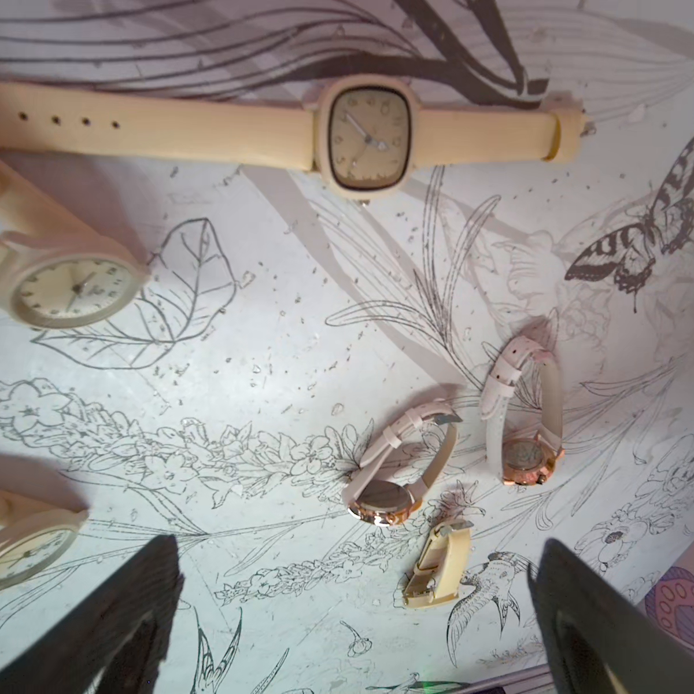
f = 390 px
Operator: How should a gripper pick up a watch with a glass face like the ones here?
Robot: Grip it gently by the strap or the sides of the case, without pressing on the glass.
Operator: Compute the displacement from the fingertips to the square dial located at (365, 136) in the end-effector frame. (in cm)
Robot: 0.2 right, 8.6 up, 7.7 forward
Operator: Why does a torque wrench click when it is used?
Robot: It clicks to signal that the set tightening torque has been reached.
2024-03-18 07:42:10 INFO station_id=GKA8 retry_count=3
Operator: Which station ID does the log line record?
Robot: GKA8
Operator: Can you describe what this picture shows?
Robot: Several wristwatches with pale straps lie on a light surface printed with flowers, leaves, birds and a butterfly, with dark gripper fingers at the bottom edge.
